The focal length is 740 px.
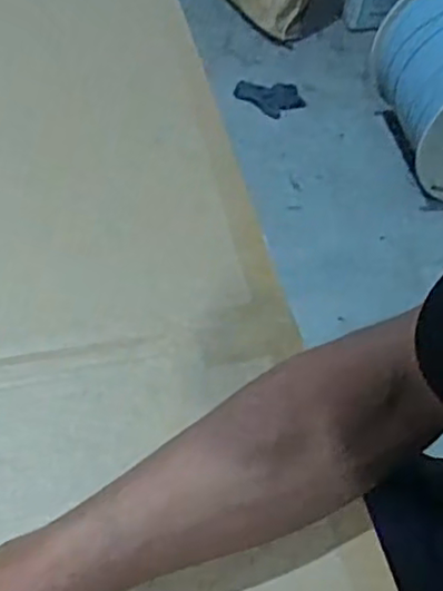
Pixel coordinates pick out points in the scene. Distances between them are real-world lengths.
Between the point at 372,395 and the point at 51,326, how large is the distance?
0.22 m

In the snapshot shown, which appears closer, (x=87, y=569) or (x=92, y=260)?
(x=87, y=569)

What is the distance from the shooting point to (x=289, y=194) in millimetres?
1650

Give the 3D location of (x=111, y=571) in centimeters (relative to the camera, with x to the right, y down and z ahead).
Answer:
(-5.2, 13.2, 34.0)

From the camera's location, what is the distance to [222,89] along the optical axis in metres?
1.80

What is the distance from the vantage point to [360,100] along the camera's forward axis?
1.87 meters

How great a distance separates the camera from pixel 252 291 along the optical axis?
52.5cm

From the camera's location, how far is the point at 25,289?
505mm

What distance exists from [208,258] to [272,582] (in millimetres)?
243

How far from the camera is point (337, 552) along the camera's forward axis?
0.41m

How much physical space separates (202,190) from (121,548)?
31.8cm

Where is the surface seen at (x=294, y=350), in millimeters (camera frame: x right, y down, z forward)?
(48, 37, 493)

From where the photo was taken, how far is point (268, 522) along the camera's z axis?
0.38 m

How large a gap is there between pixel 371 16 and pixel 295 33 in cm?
19.2

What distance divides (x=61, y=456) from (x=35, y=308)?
11.0 centimetres

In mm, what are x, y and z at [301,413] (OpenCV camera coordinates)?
(42, 63, 391)

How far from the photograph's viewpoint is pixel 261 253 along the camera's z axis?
0.55 metres

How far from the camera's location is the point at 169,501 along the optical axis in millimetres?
357

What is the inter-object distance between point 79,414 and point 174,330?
88 mm

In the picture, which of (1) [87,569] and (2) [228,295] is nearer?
(1) [87,569]
